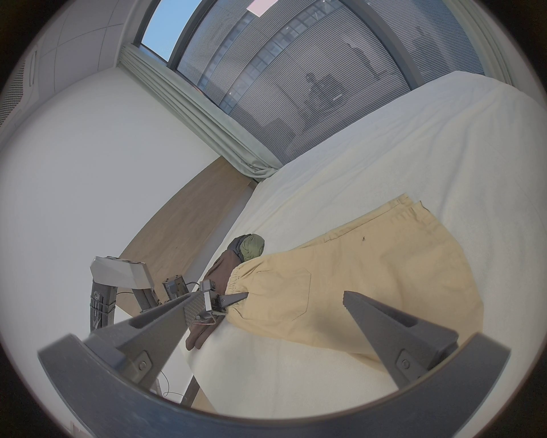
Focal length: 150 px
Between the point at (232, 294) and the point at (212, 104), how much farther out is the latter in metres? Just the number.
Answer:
0.702
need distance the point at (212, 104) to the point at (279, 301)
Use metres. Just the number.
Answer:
1.486
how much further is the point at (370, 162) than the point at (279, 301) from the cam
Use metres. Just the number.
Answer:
0.135
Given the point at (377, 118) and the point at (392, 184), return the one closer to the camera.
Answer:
point at (392, 184)
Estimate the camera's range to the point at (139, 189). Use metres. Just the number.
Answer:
0.815
